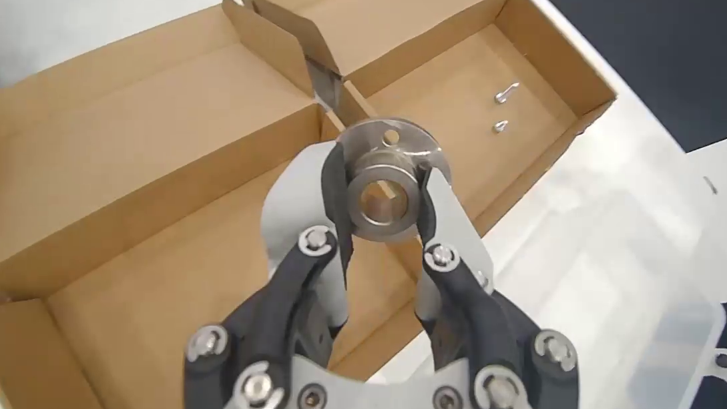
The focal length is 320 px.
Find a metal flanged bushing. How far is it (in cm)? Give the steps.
Pixel: (382, 152)
Edges: (388, 118), (405, 237)
Size in the image = sqrt((405 - 388)^2 + (237 - 118)^2) = 120 px
Actual size ≈ 5.1 cm
Depth = focal length * actual size / size in the image = 320 * 5.1 / 120 = 13.6 cm
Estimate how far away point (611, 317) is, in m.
0.395
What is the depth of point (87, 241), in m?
0.254
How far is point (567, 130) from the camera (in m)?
0.461
